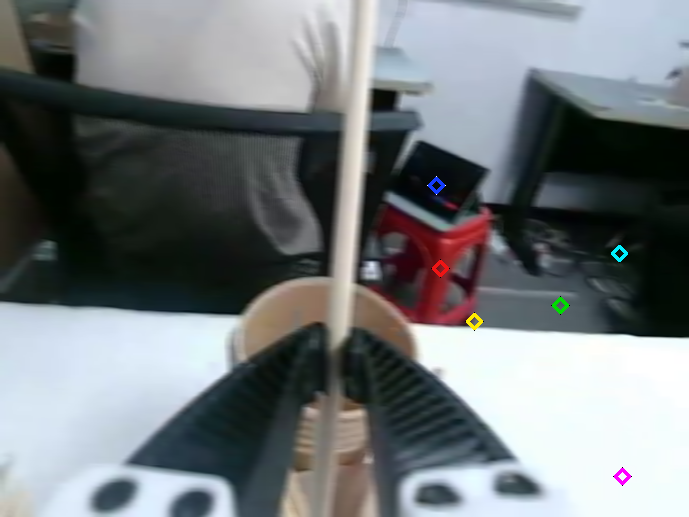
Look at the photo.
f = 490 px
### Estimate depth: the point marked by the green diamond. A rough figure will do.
1.7 m from the camera.

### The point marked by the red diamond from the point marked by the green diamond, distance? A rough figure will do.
Close to 0.6 m.

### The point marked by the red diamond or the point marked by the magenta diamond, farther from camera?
the point marked by the red diamond

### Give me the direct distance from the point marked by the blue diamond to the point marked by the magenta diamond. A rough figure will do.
That's roughly 1.0 m.

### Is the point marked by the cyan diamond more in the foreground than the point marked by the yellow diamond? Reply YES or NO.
NO.

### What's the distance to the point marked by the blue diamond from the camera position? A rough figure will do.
Around 1.3 m.

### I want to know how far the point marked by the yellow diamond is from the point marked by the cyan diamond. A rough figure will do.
Straight line: 0.8 m.

